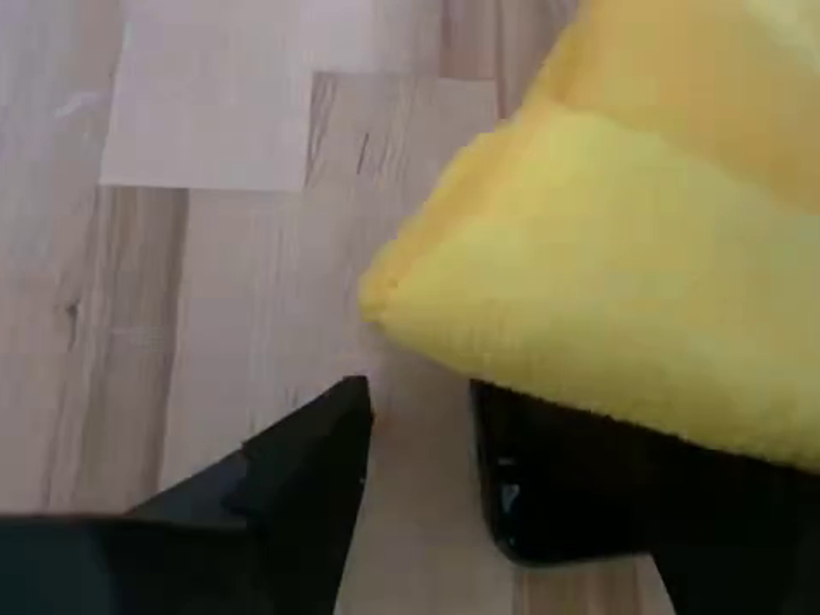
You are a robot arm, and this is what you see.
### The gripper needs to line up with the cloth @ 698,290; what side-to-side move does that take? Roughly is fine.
1 inch to the right

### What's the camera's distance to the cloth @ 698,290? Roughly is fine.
3 inches

